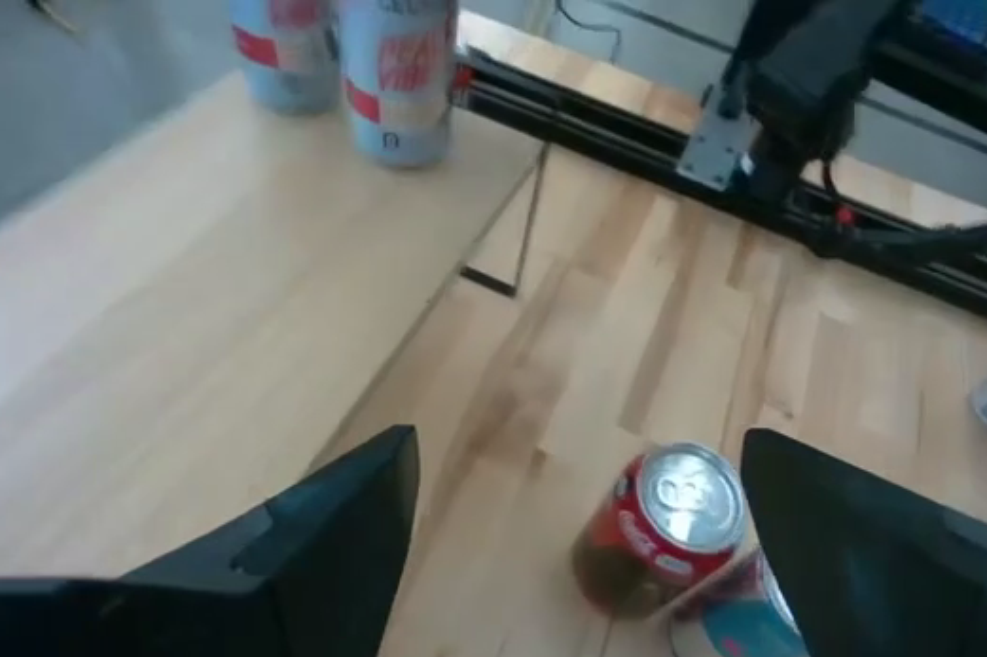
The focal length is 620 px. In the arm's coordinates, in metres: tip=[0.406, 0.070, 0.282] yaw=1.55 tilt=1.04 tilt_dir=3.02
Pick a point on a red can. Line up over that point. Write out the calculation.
Red can: at (677, 510)
Spot straight below the gripper: (494, 644)
Offset right in the image ~ 0.086 m
Offset up in the image ~ 0.065 m
Image right, in the arm's axes = (cos(yaw), sin(yaw)) = (cos(1.55), sin(1.55)) = (0.021, 1.000)
Image up, in the arm's axes = (-sin(yaw), cos(yaw)) = (-1.000, 0.021)
Move = offset right * image right + offset up * image up = 0.086 * (0.021, 1.000) + 0.065 * (-1.000, 0.021) = (-0.063, 0.087) m
Target = tip + move = (0.406, 0.070) + (-0.063, 0.087) = (0.343, 0.157) m
Distance to move = sqrt((-0.063)**2 + 0.087**2) = 0.107 m
Lined up to begin with (within 0.02 m)? 0.107 >= 0.02, so no
